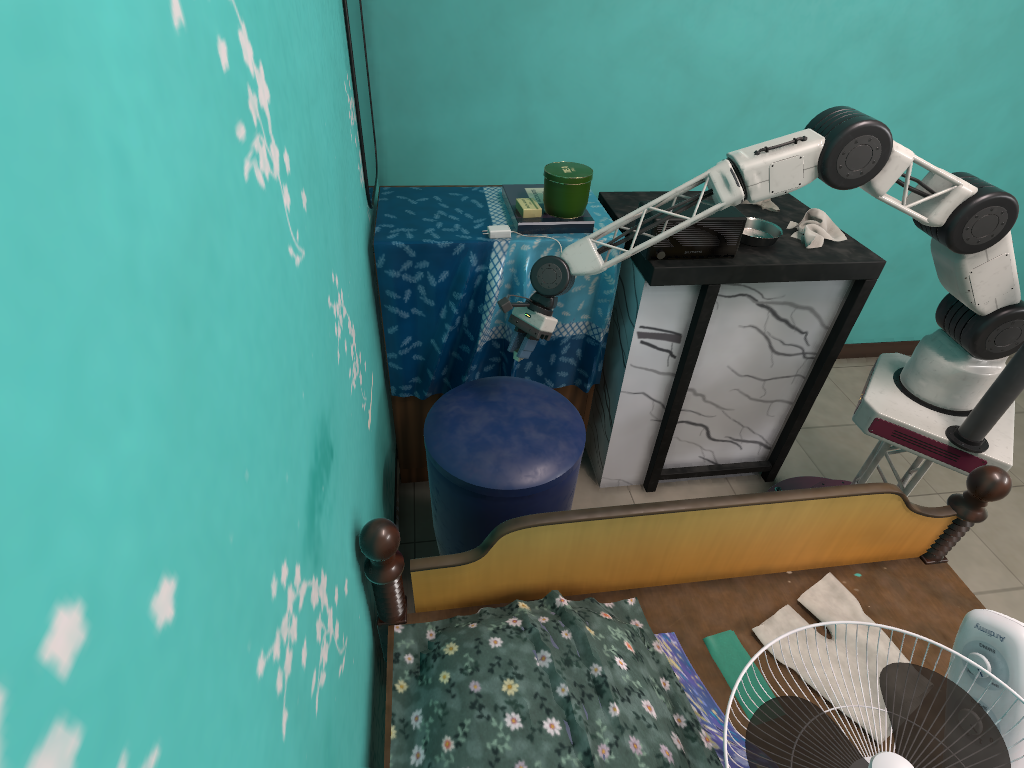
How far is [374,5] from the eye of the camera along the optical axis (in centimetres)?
163.8

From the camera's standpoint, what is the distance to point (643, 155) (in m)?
2.03

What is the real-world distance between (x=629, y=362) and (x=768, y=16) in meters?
1.23

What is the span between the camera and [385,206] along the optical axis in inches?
65.48

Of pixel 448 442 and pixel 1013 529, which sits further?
pixel 1013 529

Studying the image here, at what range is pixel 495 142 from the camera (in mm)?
1931

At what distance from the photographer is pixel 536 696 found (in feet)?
3.14

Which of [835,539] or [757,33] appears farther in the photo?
[757,33]

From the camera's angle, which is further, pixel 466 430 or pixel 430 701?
pixel 466 430

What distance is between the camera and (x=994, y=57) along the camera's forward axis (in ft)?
6.53

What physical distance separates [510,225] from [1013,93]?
6.748 ft

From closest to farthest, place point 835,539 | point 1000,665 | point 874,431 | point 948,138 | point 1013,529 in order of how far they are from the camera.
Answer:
1. point 1000,665
2. point 835,539
3. point 874,431
4. point 1013,529
5. point 948,138

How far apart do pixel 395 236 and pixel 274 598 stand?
3.809 ft

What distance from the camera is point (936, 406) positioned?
1.45 meters

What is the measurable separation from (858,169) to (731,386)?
896mm

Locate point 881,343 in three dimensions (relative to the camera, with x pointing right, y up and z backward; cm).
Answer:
(187.0, 20.5, -280.3)

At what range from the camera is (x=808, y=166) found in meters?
1.07

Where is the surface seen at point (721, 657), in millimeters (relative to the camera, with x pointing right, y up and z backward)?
(427, -558, -1129)

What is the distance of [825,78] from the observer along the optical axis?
195.4cm

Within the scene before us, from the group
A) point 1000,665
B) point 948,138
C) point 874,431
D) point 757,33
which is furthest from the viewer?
point 948,138

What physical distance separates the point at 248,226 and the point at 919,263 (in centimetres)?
294.6

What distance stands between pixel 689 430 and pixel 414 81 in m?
1.49

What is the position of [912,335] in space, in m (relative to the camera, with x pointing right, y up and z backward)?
(2.031, 0.246, -2.809)
